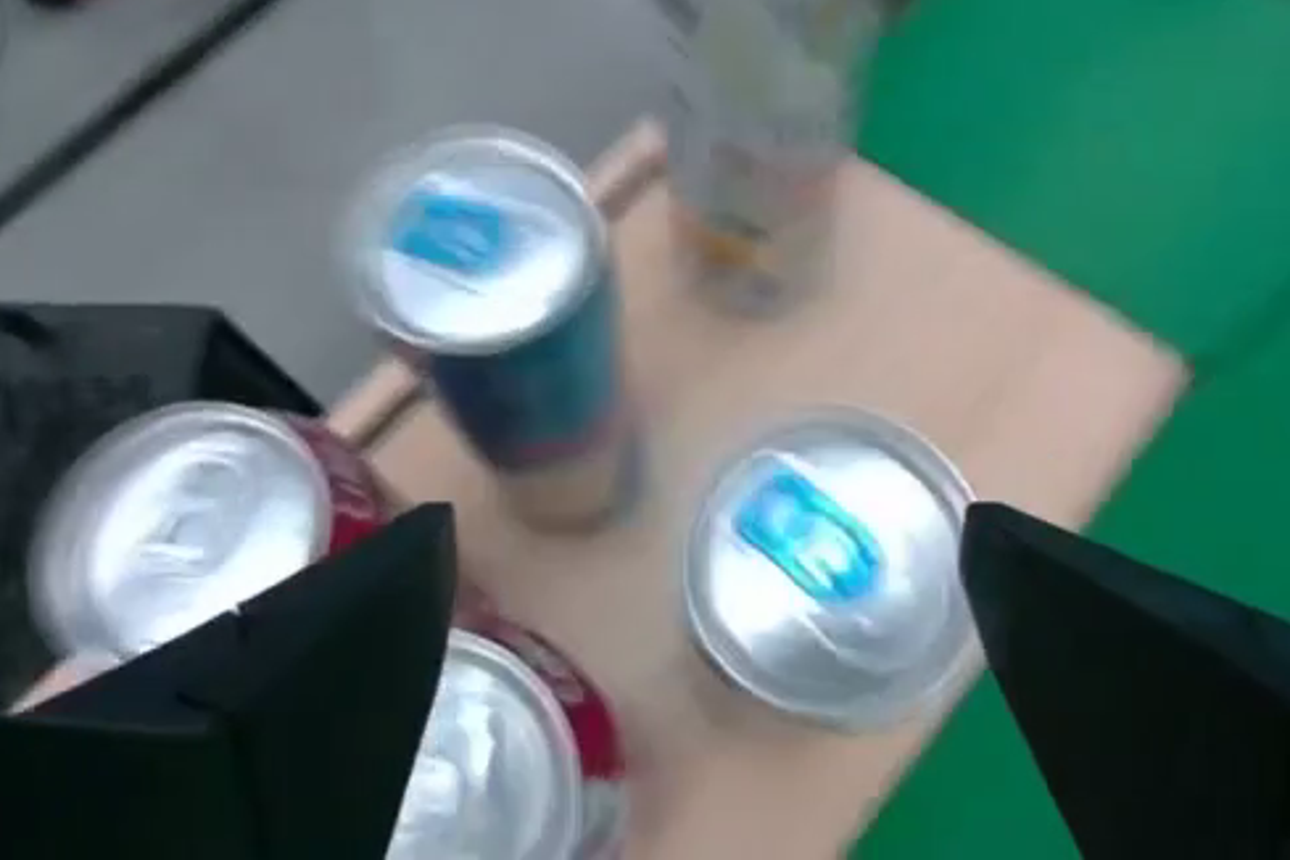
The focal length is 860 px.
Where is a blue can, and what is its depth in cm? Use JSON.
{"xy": [829, 573], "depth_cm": 13.7}
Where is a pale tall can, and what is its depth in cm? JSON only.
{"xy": [755, 96], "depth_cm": 20.5}
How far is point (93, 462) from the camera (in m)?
0.162
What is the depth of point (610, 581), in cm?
27.2
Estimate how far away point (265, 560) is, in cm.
15.3
